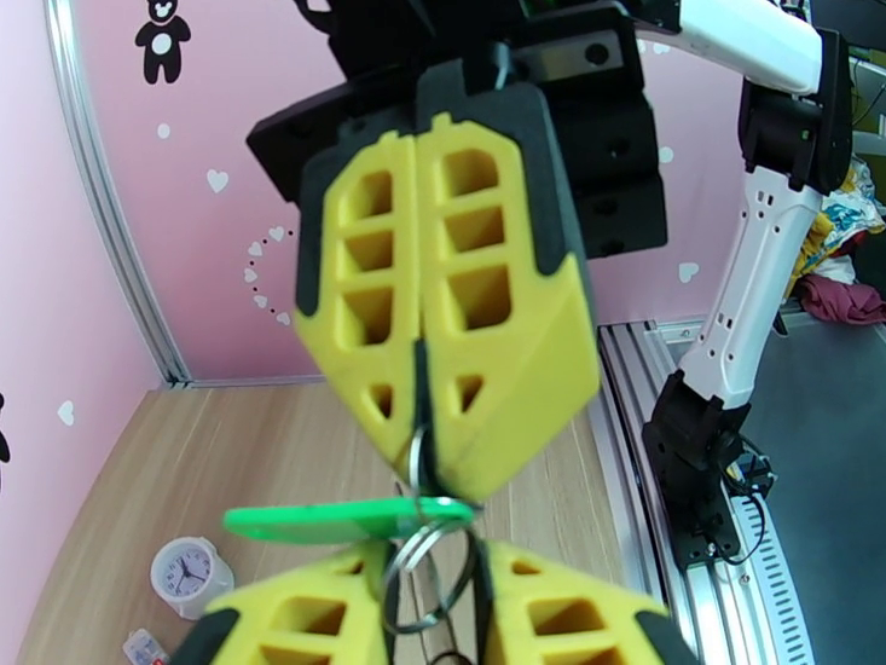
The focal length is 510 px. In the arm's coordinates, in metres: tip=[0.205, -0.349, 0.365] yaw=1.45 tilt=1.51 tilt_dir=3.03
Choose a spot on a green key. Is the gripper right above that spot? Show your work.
Green key: pixel (326, 520)
Going straight down, the gripper lands at: (447, 556)
Offset right in the image ≈ -0.015 m
Offset up in the image ≈ -0.006 m (measured in the arm's xy plane; from this camera angle, the point appears above the landing spot)
Image right, in the arm's axes = (cos(yaw), sin(yaw)) = (cos(1.45), sin(1.45)) = (0.121, 0.993)
Image up, in the arm's axes = (-sin(yaw), cos(yaw)) = (-0.993, 0.121)
Move = offset right * image right + offset up * image up = -0.015 * (0.121, 0.993) + (-0.006) * (-0.993, 0.121) = (0.004, -0.016) m
Target = tip + move = (0.205, -0.349) + (0.004, -0.016) = (0.209, -0.365) m
Distance to move = sqrt(0.004^2 + (-0.016)^2) = 0.016 m
Lined up (within 0.02 m)? 0.016 < 0.02, so yes
